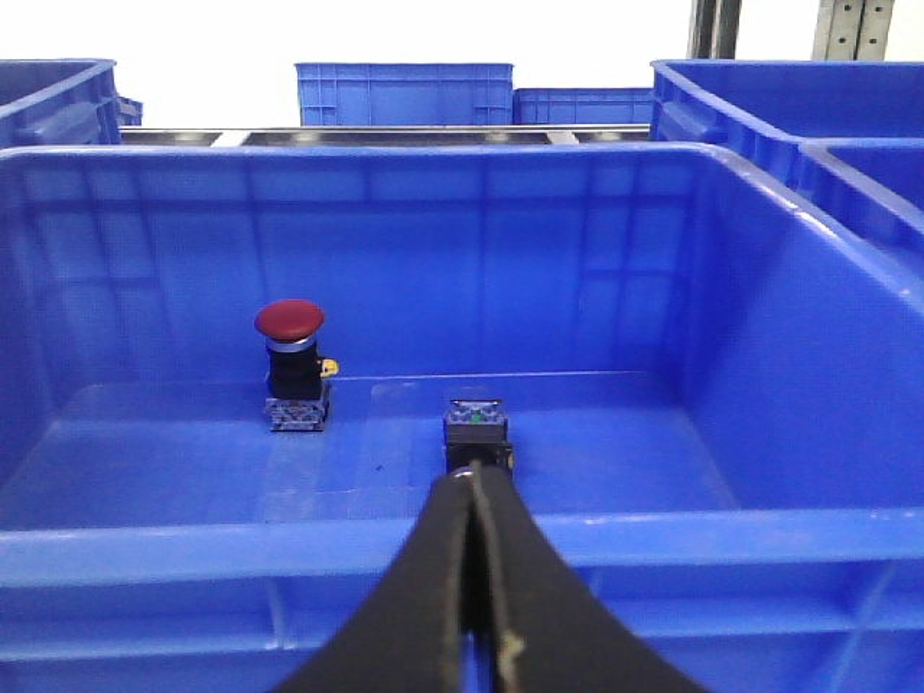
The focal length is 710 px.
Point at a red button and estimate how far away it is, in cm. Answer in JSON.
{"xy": [292, 321], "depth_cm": 39.6}
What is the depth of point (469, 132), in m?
0.995
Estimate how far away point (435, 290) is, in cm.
44.4
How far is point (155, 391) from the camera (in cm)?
45.8
